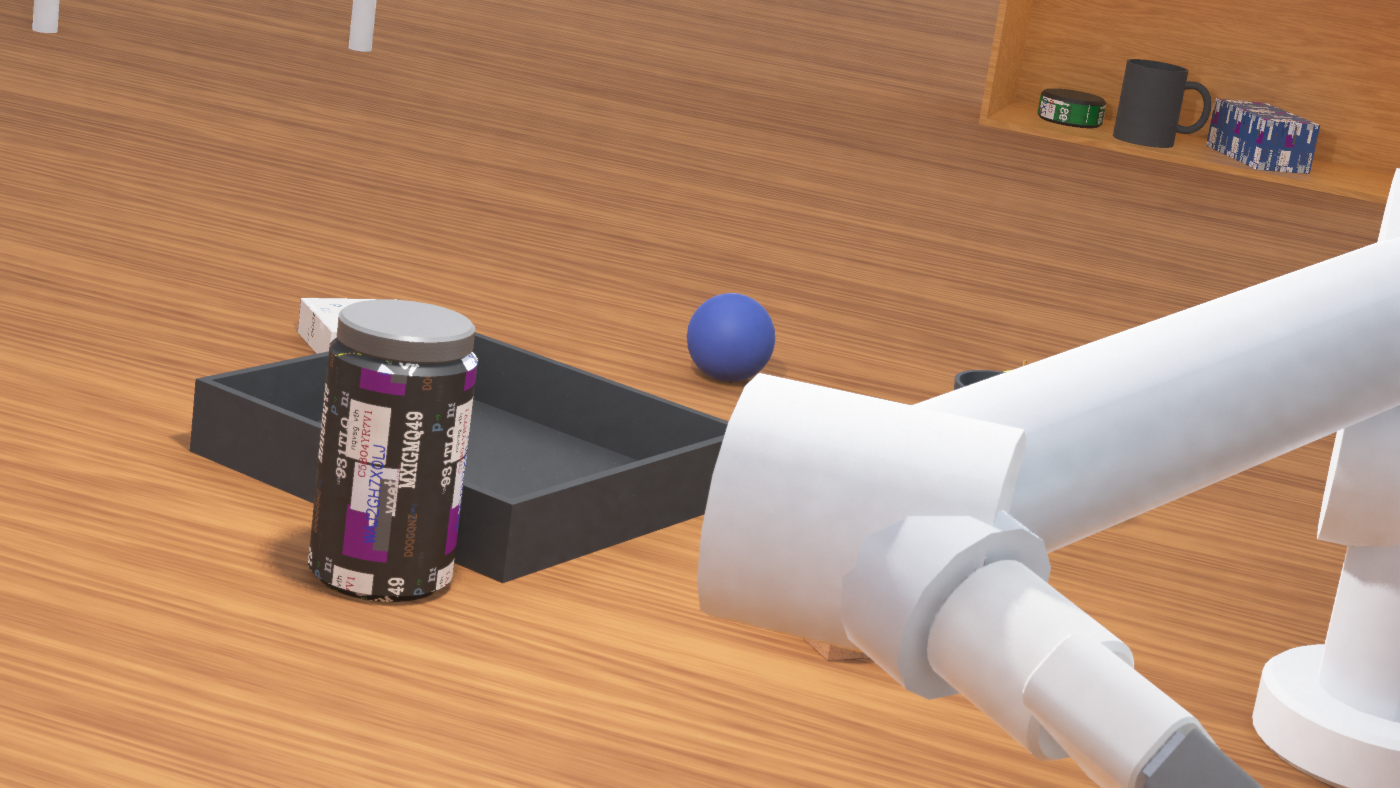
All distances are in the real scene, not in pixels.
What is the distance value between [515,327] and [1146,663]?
2.180 feet

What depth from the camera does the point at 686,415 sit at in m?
1.584

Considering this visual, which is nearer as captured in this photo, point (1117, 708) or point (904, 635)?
point (1117, 708)

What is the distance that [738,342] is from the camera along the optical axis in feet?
5.871

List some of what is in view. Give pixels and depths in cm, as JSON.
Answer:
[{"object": "ball", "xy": [731, 337], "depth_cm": 178.9}]

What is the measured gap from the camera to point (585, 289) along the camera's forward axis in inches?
79.87

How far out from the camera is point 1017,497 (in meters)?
1.015

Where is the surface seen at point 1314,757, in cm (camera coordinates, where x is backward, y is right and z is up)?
(-127.4, 32.2, -19.1)

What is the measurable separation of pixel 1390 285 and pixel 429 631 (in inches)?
20.80

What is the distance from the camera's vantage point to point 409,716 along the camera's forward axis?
1199 millimetres

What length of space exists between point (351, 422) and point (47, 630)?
0.191 m

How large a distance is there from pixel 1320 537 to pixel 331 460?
530 millimetres

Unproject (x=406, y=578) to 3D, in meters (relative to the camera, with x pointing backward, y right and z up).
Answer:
(-1.326, -0.160, -0.101)

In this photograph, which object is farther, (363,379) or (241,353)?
(241,353)

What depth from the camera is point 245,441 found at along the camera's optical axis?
1488mm

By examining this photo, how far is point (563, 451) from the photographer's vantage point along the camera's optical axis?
1.610 m

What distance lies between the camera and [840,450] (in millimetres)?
975

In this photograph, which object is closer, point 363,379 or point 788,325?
point 363,379
